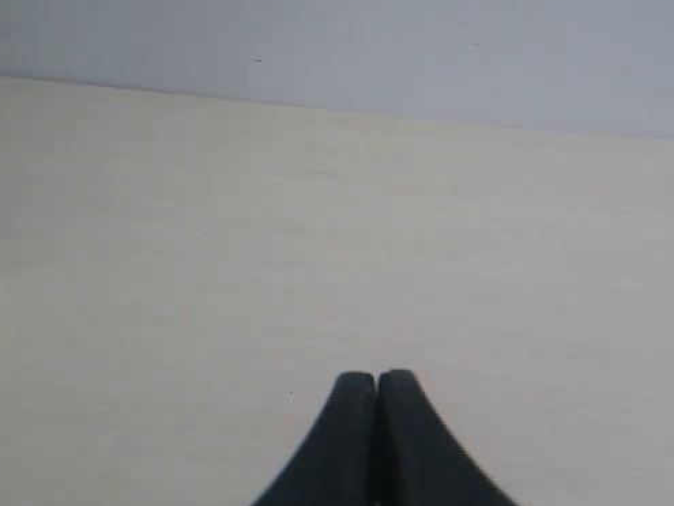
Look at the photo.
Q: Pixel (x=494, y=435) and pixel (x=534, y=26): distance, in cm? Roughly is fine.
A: 43 cm.
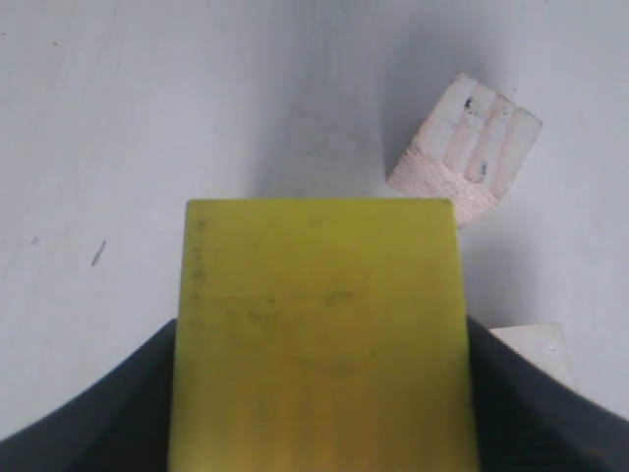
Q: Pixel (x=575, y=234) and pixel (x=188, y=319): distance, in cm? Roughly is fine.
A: 25 cm.
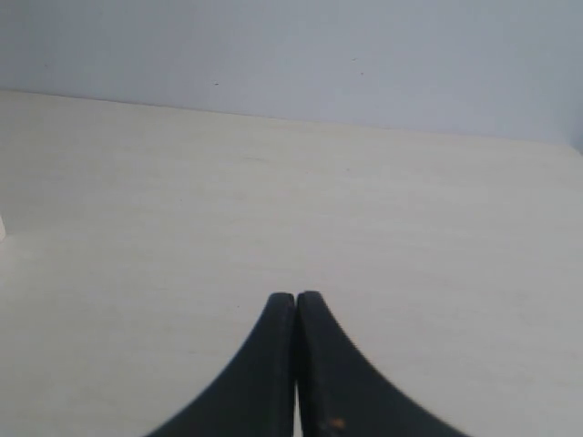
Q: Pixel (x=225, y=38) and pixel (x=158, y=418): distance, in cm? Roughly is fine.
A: 51 cm.
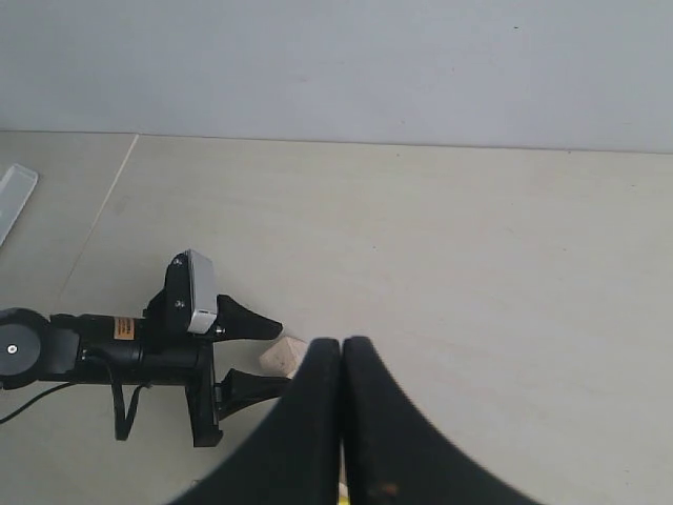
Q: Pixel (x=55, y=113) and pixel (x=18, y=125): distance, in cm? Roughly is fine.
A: 36 cm.
